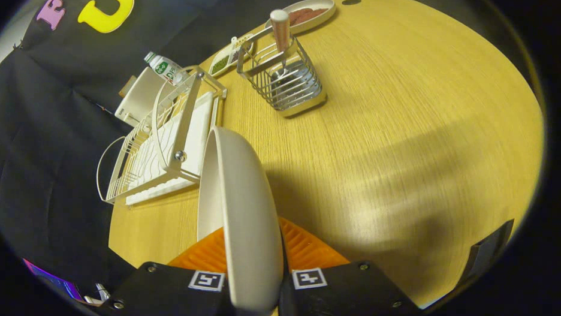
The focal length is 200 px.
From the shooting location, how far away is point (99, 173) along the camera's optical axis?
0.699m

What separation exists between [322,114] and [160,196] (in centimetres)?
36.8

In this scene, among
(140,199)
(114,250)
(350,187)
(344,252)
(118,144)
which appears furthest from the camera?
(118,144)

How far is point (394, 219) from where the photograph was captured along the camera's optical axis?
0.473 feet

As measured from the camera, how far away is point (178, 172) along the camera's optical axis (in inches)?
8.79

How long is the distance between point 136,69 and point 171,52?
0.676 ft

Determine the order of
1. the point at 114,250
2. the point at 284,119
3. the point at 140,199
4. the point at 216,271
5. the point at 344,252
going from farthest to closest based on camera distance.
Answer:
the point at 114,250
the point at 140,199
the point at 284,119
the point at 344,252
the point at 216,271

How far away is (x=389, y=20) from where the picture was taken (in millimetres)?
229

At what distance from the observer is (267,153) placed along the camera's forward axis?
254 millimetres

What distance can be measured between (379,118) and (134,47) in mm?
917

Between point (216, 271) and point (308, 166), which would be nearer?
point (216, 271)

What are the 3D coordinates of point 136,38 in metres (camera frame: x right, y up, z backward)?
(-0.576, 0.554, -0.483)

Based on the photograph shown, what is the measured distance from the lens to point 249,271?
7.0 cm

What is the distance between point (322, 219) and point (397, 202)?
74mm

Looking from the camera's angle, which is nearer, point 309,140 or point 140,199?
point 309,140

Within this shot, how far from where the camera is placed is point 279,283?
74 mm

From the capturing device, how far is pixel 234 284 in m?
0.063

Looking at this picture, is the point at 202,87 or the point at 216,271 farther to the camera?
the point at 202,87

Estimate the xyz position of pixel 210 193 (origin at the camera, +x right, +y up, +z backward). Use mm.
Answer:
(-77, -47, -208)

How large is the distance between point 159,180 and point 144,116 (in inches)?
13.72

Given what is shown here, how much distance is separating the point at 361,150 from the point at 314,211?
0.276 ft

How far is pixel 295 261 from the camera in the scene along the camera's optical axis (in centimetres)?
8.6

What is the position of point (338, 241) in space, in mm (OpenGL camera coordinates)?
(55, -88, -161)
